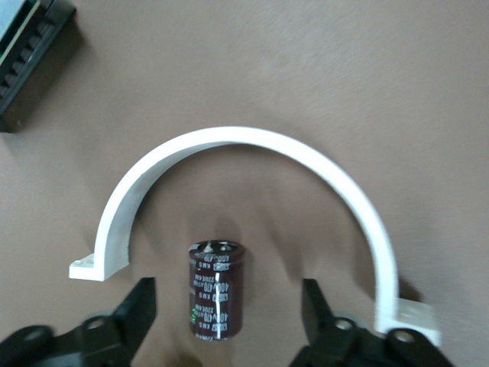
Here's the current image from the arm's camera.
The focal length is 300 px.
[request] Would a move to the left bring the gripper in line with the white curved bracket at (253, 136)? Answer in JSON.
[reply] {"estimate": false}
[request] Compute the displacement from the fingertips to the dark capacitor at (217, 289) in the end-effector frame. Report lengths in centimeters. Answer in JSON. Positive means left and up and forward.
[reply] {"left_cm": 0.4, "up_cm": 1.3, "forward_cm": -1.6}
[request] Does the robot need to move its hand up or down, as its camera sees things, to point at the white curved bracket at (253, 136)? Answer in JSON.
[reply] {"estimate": "up"}
